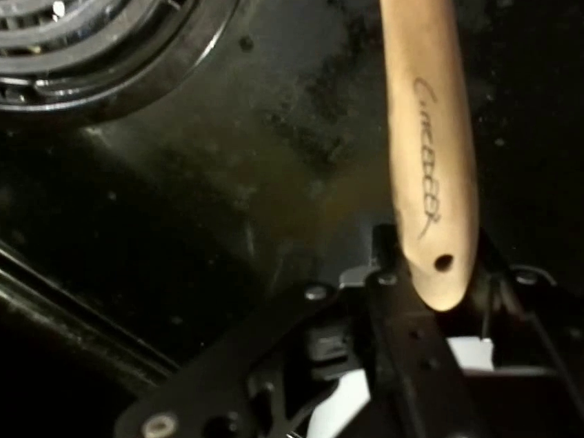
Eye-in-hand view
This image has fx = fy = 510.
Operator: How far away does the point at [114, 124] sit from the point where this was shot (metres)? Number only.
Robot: 0.256
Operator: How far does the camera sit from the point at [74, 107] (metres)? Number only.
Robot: 0.247
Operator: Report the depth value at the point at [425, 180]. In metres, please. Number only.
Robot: 0.132
